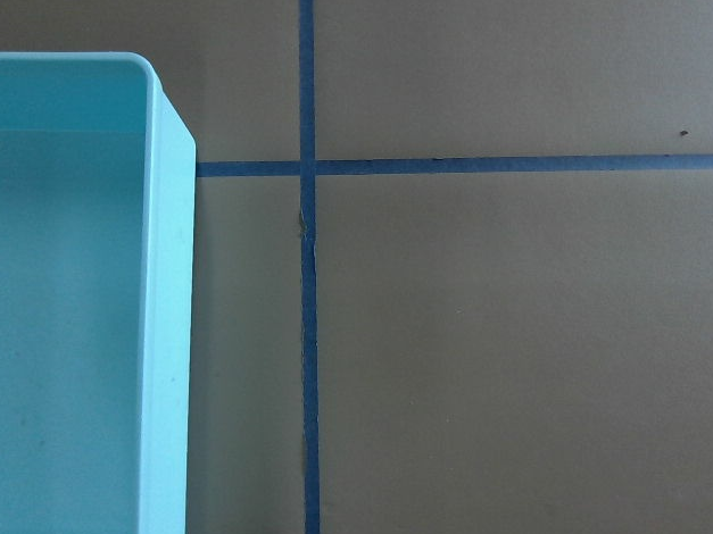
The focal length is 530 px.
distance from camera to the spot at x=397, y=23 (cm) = 36.9
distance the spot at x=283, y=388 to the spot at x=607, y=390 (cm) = 22.3
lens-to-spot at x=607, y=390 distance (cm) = 36.3
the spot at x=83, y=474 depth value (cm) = 35.0
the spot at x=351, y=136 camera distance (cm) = 36.6
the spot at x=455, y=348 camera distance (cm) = 36.2
